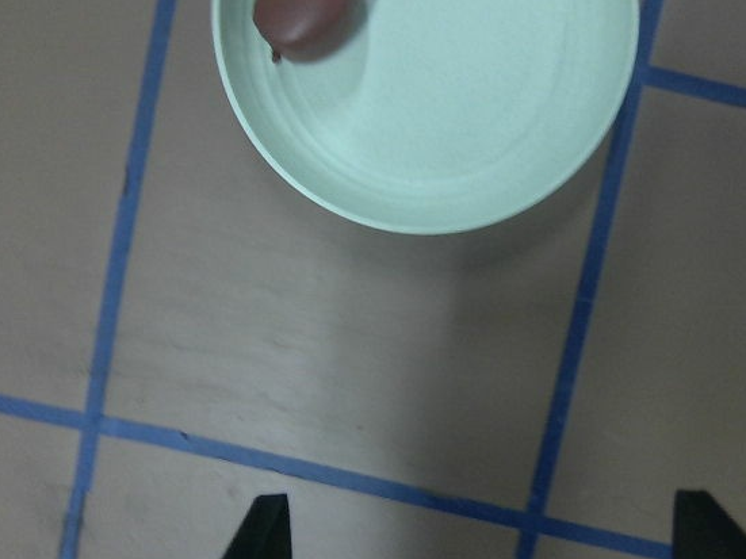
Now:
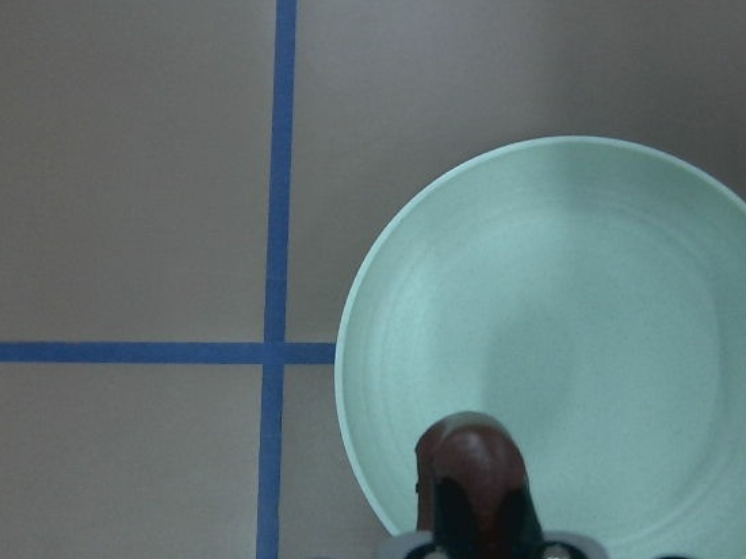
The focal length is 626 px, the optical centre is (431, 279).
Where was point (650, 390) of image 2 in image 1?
[493, 68]
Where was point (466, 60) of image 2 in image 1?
out of view
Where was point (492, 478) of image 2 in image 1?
moved
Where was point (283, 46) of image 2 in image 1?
out of view
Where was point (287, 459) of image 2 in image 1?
[173, 64]
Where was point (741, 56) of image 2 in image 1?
out of view
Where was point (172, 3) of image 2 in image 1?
out of view
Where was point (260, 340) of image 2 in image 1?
out of view
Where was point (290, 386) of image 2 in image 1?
[186, 1]
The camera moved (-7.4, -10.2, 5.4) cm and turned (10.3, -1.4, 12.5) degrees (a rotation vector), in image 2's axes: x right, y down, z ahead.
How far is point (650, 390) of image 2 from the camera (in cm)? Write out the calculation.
Match in image 1: (493, 68)
Lens distortion: small
Without the rotation = (493, 68) rotated by (-10.3, 1.4, -12.5) degrees = (472, 177)
Disparity in y = 177 − 390 = -213 px
Pixels from centre = 177 − 279 = -102 px
Depth = (focal length × move down − pixels from centre × move ahead) ÷ disparity = (626 × (-10.2) − (-102) × 5.4) ÷ (-213) = (-6385.2 − (-550.8)) ÷ (-213) = -5834.4 ÷ (-213) = 27.4 cm
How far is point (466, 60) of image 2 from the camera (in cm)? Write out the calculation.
Match in image 1: out of view, so can't triangulate
Depth ≈ 29.8 cm
